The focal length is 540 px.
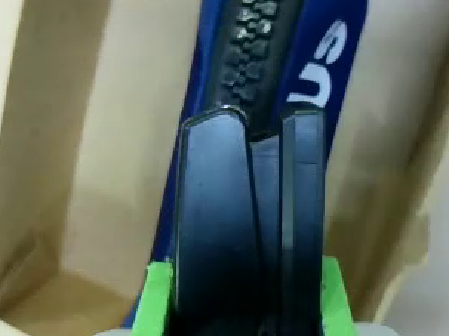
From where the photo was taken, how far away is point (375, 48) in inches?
10.52

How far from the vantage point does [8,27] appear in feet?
0.715

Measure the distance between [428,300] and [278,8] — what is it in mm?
193

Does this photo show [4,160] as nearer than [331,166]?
Yes

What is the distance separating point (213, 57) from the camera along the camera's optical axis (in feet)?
0.646

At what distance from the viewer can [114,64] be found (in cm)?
29.8

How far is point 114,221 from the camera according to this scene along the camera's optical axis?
1.049ft

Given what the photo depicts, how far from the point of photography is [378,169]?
0.920ft

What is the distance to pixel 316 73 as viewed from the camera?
24.3 centimetres

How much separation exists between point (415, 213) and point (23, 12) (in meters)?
0.188

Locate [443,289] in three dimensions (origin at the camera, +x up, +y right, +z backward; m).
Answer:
(-0.070, 0.126, -0.288)

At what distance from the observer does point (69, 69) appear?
27.3 centimetres

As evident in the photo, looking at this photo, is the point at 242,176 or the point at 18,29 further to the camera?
the point at 18,29

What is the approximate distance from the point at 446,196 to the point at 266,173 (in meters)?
0.193

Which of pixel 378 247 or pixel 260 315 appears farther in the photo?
pixel 378 247

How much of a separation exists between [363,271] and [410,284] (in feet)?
0.109

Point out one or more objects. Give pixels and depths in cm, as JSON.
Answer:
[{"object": "black stapler", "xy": [238, 225], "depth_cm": 11.7}]

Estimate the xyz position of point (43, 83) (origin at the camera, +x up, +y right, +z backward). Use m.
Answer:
(0.042, -0.089, -0.254)
